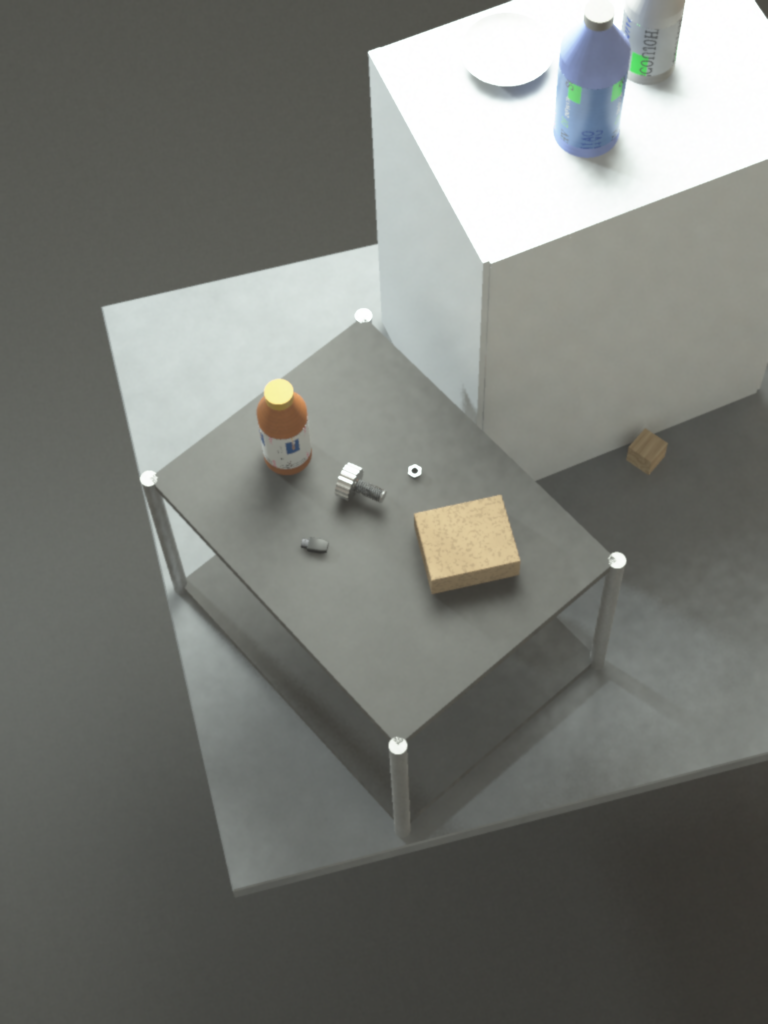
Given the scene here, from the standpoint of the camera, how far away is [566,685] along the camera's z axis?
2.278 meters

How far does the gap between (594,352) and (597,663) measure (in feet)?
1.239

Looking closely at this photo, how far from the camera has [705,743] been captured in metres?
2.254

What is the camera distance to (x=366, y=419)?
2.121 metres

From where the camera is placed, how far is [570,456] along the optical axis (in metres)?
2.394

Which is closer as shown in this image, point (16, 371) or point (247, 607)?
point (247, 607)

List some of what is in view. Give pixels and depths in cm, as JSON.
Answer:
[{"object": "block", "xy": [646, 451], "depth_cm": 238.9}, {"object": "box", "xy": [466, 544], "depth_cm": 201.1}]

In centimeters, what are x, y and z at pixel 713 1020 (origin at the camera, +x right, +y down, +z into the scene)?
(52.2, 80.6, 302.4)

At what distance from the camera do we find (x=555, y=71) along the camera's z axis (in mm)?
2021

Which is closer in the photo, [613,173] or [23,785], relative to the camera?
[613,173]

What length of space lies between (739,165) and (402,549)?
21.00 inches

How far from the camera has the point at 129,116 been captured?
12.602ft

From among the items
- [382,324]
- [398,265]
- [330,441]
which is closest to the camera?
[330,441]

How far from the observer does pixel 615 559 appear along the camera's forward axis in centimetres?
203.8

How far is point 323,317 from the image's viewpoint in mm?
2528

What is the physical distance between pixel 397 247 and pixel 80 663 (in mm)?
1321

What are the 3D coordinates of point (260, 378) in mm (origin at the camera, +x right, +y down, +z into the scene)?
(-161, -174, 2490)

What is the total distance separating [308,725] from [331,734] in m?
0.033
